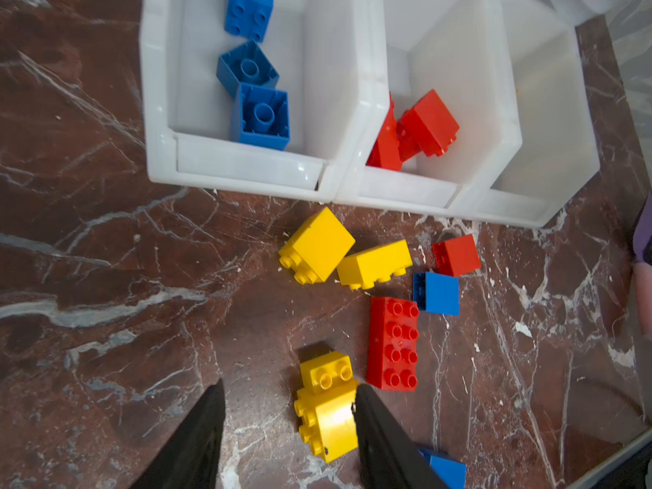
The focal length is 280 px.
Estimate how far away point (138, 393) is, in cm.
16.5
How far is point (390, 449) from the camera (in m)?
0.065
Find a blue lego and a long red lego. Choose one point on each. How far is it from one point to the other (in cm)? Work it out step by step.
Blue lego: at (243, 65), depth ≈ 19.7 cm
Long red lego: at (393, 359), depth ≈ 20.5 cm
Gap in the image plane ≈ 22.8 cm
Depth gap = 20.5 - 19.7 = 0.8 cm
Distance = √(gap in the image plane² + depth gap²) = √(22.8² + 0.8²) = 22.8 cm
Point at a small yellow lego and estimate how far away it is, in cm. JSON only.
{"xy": [322, 406], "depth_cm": 17.3}
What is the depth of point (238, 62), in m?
0.202
